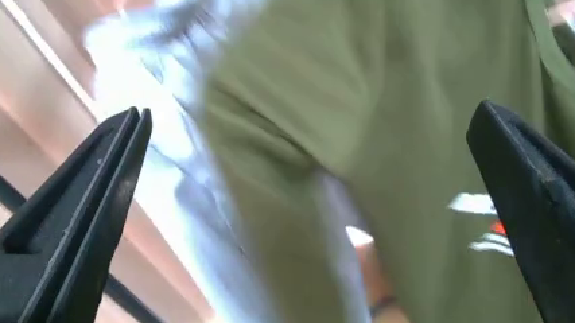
### Which is the more distant of the point at (x=24, y=59) and the point at (x=41, y=141)?
the point at (x=41, y=141)

### Tell me the distance from the viewpoint to the point at (x=218, y=216). Use cm.
39.2 cm

### How far from the point at (x=166, y=20) is the point at (x=24, y=59)? Use cm.
38.3 cm

### The point at (x=166, y=20) — depth? Use cm.
35.6 cm

### depth of the point at (x=150, y=290)
Use cm.
99.9 cm

### distance camera the point at (x=190, y=245)
Use cm.
38.3 cm

### What's the range from the camera to the point at (x=171, y=3)? Use cm.
38.8 cm

